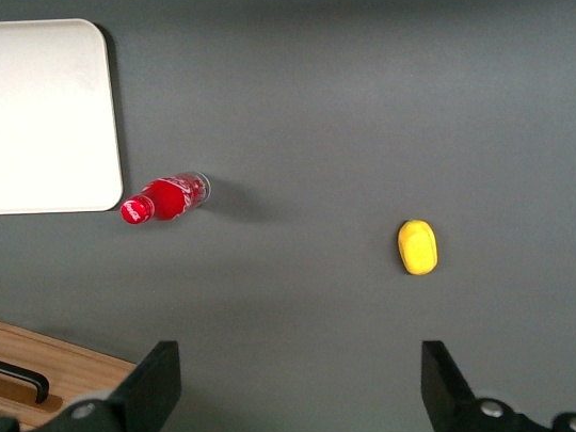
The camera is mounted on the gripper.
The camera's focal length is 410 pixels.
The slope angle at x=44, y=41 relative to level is 1 deg.
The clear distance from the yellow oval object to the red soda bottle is 27.2 cm.
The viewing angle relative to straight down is 12 deg.
